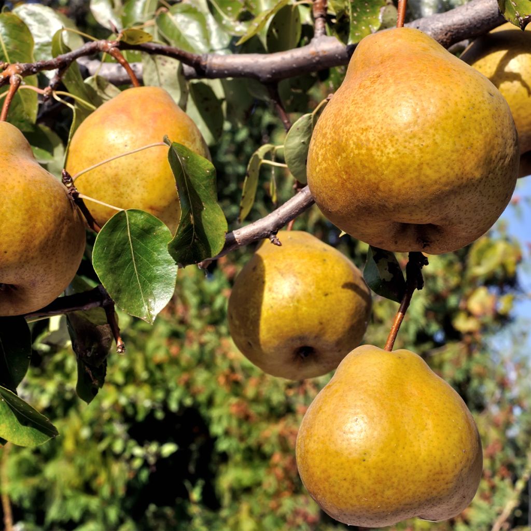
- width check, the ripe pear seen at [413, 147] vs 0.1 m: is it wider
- no
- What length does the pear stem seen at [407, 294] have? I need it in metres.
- 0.05 m
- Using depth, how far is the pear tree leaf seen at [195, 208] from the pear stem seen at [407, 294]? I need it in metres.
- 0.10 m
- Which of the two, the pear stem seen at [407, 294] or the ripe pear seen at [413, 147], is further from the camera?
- the pear stem
